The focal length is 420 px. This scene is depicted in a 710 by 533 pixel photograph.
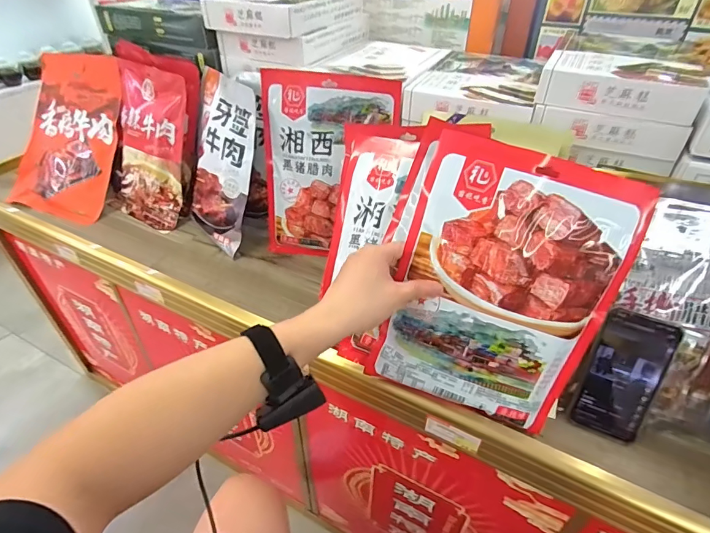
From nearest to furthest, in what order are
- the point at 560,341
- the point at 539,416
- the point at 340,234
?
the point at 560,341 < the point at 539,416 < the point at 340,234

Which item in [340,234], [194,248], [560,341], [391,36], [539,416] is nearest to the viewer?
[560,341]

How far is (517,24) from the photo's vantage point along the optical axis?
846 millimetres

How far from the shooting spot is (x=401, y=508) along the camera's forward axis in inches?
30.58

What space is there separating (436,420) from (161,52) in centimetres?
81.9

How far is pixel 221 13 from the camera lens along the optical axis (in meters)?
0.693

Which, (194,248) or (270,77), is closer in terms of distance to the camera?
(270,77)

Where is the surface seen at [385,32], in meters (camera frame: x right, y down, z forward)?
(0.063, -0.488, 0.883)

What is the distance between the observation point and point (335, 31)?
74.4 cm

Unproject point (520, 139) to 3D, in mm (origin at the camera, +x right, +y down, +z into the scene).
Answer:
(219, -169, 560)

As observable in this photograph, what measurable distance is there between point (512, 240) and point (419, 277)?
10.4 cm

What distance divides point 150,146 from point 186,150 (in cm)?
6.9

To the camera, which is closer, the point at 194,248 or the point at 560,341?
the point at 560,341

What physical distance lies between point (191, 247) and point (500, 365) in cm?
60.2

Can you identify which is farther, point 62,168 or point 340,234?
point 62,168

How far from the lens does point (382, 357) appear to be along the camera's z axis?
518 millimetres

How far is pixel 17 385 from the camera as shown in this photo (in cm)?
139.3

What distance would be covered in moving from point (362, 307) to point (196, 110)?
58.8cm

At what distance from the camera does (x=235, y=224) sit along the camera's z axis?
2.469ft

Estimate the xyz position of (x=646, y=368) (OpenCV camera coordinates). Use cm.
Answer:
(33.2, 11.6, 48.1)

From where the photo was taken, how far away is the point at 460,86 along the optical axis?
607 mm

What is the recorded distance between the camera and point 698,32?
667 millimetres

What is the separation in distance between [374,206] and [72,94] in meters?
0.745
